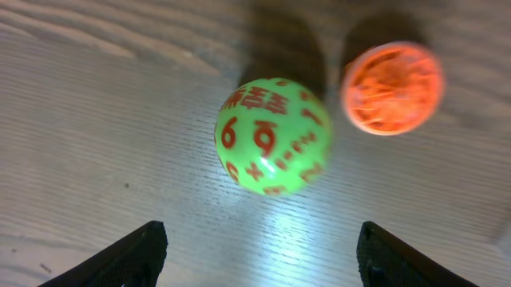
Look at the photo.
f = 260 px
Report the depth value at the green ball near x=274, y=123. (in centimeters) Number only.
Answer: 12
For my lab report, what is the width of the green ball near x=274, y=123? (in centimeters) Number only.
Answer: 6
